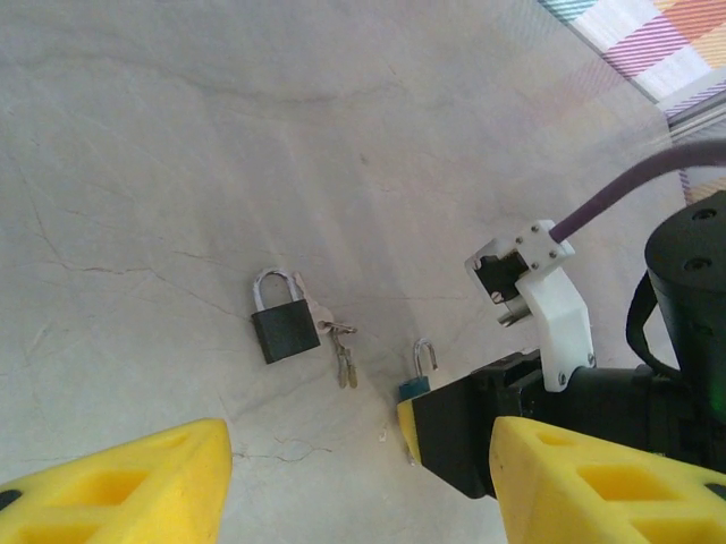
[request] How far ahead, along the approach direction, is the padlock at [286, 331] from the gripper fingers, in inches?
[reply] Approx. 5.3 in.
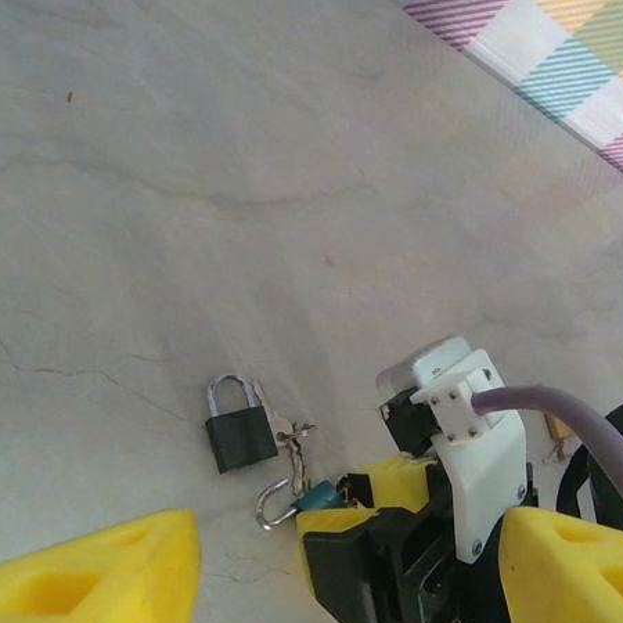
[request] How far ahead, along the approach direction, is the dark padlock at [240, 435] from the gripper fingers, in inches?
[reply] Approx. 6.2 in.
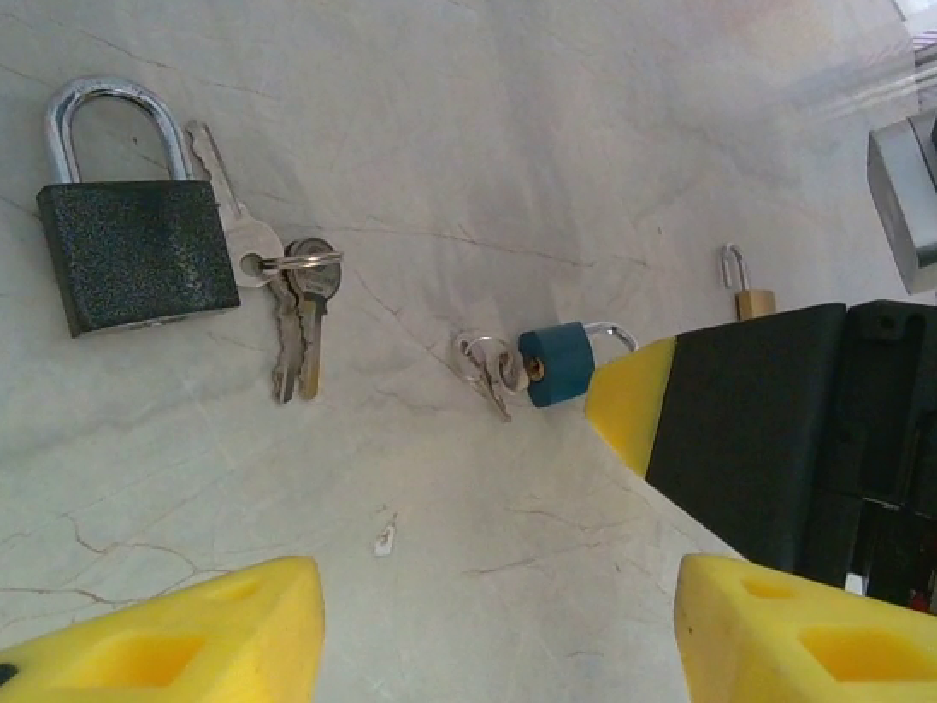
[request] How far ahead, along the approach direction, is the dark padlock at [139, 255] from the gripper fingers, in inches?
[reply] Approx. 2.2 in.
